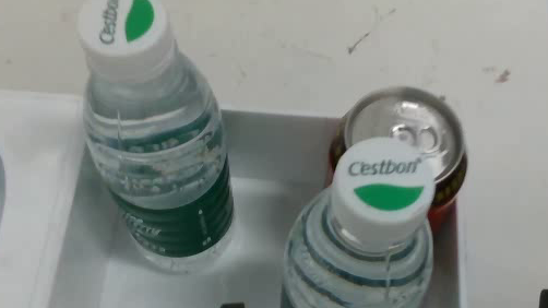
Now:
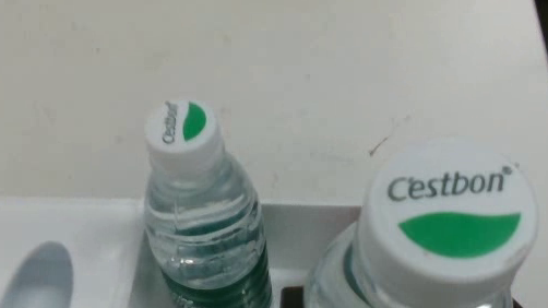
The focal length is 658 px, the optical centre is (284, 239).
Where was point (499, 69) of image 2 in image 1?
out of view
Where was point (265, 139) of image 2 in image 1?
[232, 26]
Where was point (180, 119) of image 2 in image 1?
[122, 14]
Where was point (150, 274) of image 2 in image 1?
[95, 181]
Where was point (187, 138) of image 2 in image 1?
[130, 38]
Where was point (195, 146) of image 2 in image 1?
[141, 49]
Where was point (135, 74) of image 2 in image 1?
out of view
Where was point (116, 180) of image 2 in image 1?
[60, 66]
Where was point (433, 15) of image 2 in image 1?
out of view
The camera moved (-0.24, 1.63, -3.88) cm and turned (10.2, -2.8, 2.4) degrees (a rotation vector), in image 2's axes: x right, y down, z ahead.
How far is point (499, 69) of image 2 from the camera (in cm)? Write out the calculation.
In image 1: out of view, so can't triangulate
Depth by eye ≈ 55.7 cm
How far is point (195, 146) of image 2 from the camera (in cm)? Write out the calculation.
In image 1: (141, 49)
Lens distortion: small
Without the rotation = (141, 49) rotated by (-10.2, 2.8, -2.4) degrees = (173, 177)
Shift in y = 177 - 146 = 31 px
Pixels from centre = 177 - 239 = -62 px
Depth = (focal length · move down - pixels from centre · move ahead) / shift = (658 · 1.63 - (-62) · (-3.88)) / 31 = (1072.54 - 240.56) / 31 = 831.98 / 31 = 26.8 cm
